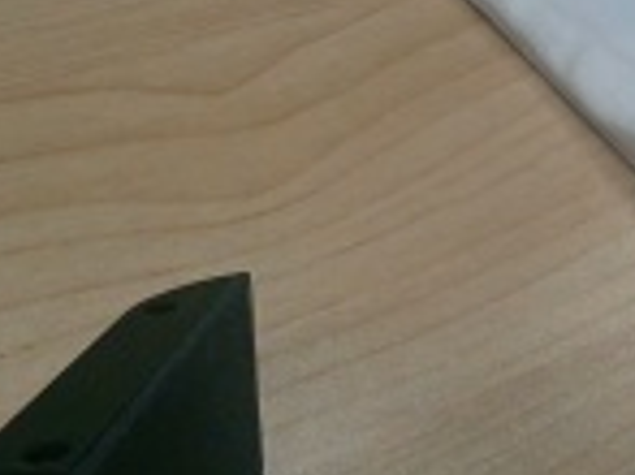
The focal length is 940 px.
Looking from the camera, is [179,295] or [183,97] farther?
[183,97]

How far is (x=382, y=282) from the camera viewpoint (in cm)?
14.0

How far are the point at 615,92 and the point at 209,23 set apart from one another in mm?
76

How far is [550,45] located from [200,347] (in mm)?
108

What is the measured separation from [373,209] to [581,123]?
1.62 inches

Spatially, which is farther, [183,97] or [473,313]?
[183,97]

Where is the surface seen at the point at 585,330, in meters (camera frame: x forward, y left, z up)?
(0.132, -0.039, -0.014)

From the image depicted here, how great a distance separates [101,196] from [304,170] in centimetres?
3.1

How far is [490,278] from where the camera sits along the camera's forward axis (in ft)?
0.46

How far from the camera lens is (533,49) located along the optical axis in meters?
0.17

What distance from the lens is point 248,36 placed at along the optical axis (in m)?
0.18

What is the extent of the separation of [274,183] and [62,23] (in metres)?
0.06

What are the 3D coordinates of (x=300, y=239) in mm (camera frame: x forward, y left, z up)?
(146, 2, 0)

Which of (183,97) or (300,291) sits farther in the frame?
(183,97)

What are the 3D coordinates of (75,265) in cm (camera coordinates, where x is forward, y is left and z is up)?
(14.6, 3.4, -0.4)

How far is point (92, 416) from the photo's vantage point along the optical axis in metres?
0.07

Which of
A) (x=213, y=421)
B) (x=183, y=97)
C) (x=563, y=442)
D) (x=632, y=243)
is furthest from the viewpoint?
(x=183, y=97)

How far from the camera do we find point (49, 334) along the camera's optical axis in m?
0.14

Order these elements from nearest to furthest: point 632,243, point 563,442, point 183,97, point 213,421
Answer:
point 213,421, point 563,442, point 632,243, point 183,97

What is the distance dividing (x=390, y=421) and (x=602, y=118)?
2.65 inches

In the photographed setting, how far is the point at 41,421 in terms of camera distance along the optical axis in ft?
0.24

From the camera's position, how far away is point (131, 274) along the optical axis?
0.14m

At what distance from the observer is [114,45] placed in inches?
7.02
